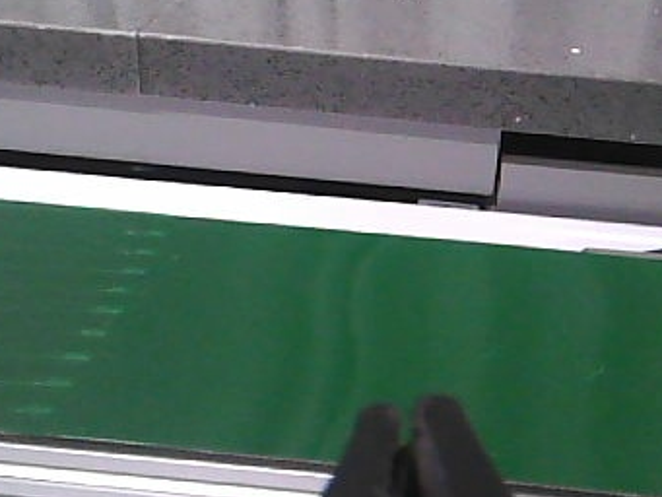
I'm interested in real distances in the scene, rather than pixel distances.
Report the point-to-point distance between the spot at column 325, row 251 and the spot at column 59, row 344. 11.4 centimetres
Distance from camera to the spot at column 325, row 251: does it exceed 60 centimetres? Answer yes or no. no
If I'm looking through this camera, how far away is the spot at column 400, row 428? 10.6 centimetres
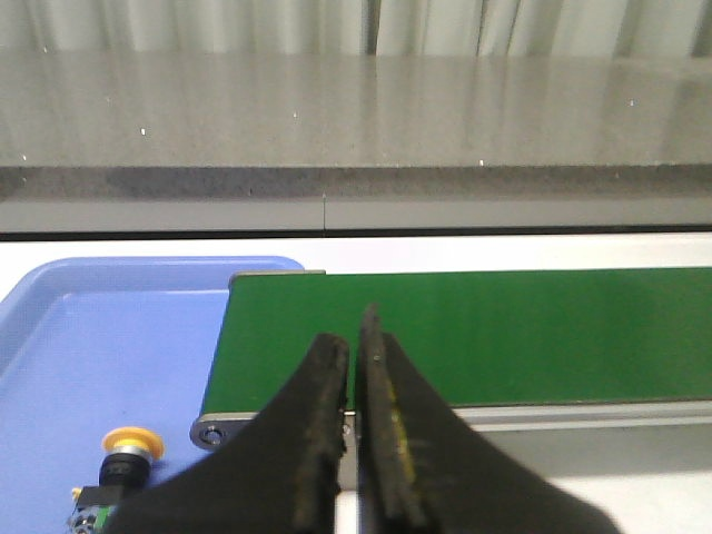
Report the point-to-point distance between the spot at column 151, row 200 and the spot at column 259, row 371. 32.8 centimetres
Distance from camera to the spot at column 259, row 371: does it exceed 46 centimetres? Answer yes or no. no
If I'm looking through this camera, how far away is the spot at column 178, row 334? 48.9 centimetres
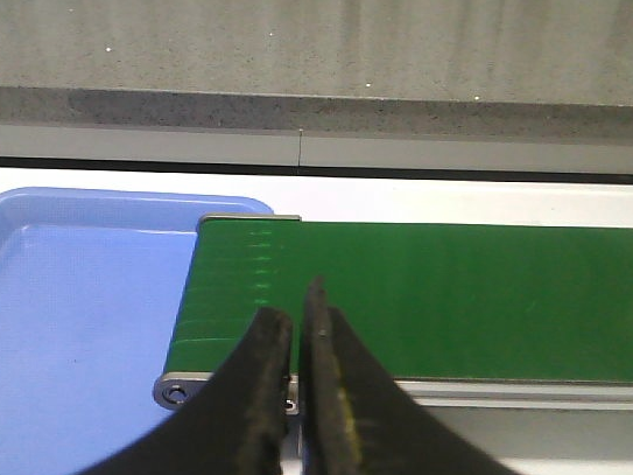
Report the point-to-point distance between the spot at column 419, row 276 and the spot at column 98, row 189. 31.3 centimetres
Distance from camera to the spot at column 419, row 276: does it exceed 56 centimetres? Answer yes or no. no
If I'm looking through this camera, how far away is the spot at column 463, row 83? 60.6 centimetres
